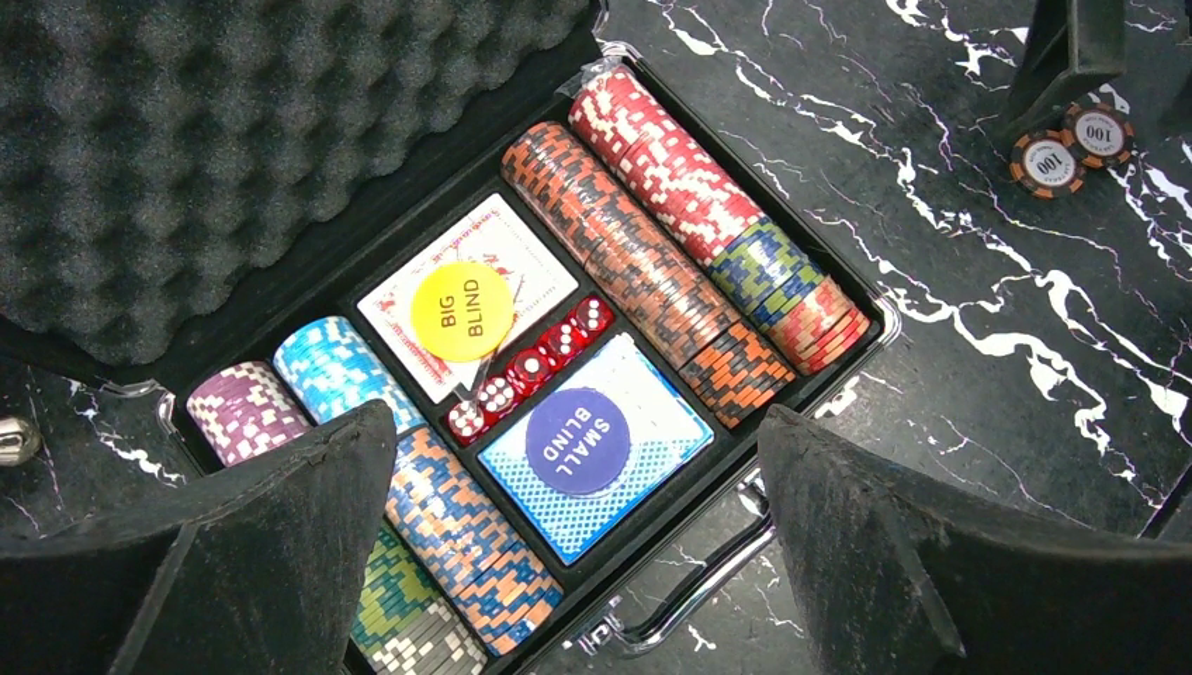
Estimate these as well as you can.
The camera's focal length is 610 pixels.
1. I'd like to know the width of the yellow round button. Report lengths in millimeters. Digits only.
48
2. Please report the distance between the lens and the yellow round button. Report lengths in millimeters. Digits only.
286
